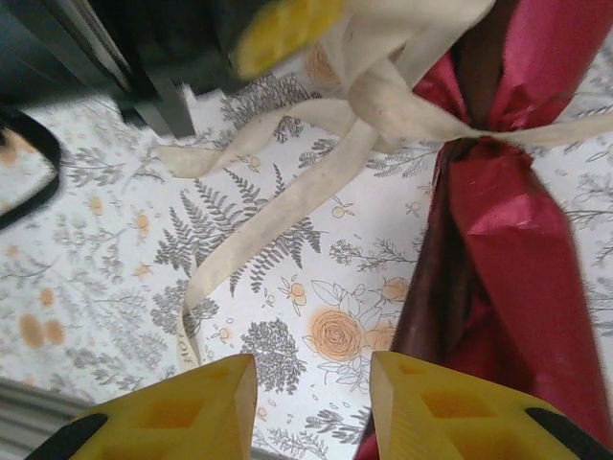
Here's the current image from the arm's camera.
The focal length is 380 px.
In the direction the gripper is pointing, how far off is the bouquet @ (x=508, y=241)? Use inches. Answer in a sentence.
Along the gripper's pointing direction, the bouquet @ (x=508, y=241) lies ahead of the fingertips by 2.7 inches.
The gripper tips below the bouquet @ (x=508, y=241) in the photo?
Yes.
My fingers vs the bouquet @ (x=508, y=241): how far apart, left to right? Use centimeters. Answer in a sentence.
The lateral offset of the bouquet @ (x=508, y=241) from the gripper fingertips is 8.2 centimeters to the right.
